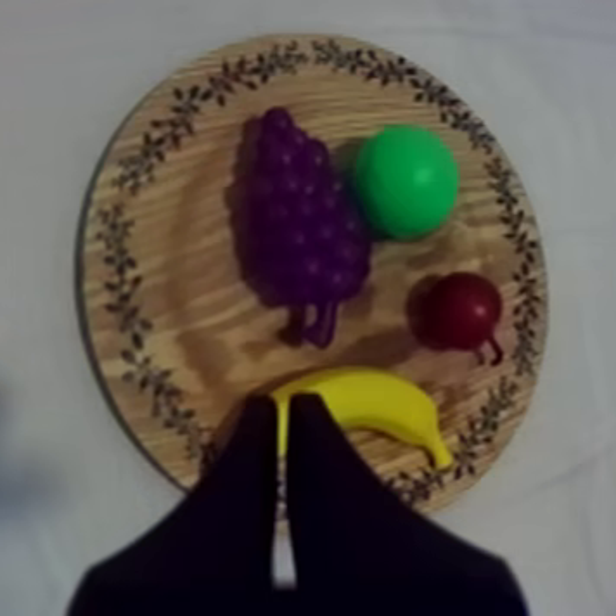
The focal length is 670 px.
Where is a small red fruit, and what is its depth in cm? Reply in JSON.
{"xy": [461, 305], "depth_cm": 40.8}
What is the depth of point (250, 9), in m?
0.447
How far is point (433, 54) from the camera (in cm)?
49.6
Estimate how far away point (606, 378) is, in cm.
49.5
